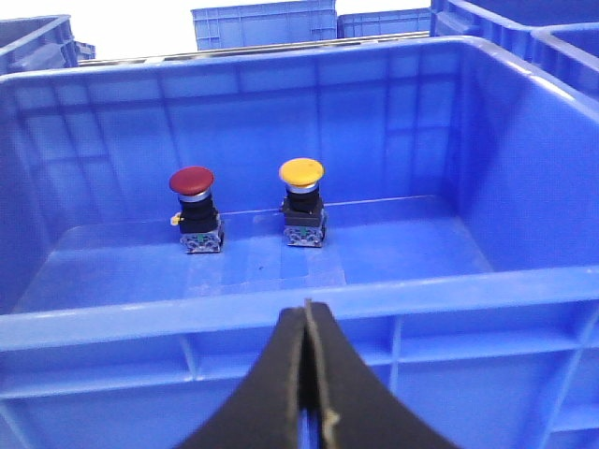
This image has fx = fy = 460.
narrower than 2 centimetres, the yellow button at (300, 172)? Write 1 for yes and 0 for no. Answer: 0
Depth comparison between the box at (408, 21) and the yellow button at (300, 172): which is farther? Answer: The box
